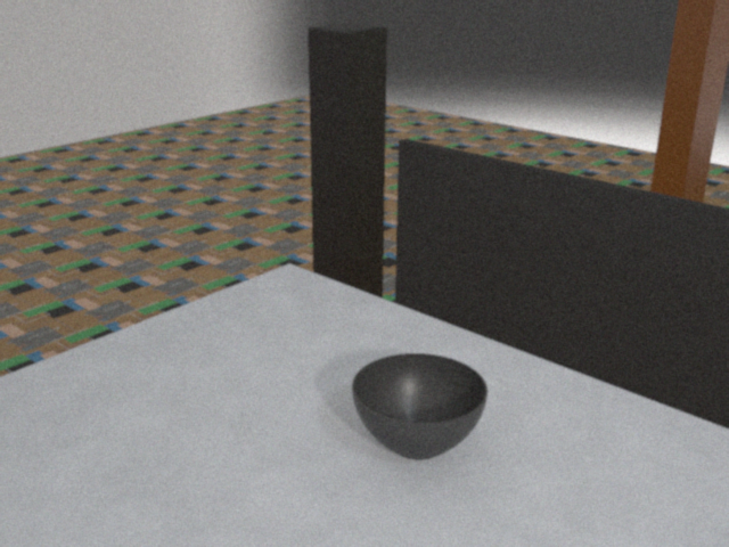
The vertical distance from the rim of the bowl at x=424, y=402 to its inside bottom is 0.062 metres.
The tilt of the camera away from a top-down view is 67°.
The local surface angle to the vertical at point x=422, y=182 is 0°.
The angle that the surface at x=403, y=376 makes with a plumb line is 21°.
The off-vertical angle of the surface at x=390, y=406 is 39°.
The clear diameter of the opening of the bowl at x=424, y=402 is 0.128 metres.
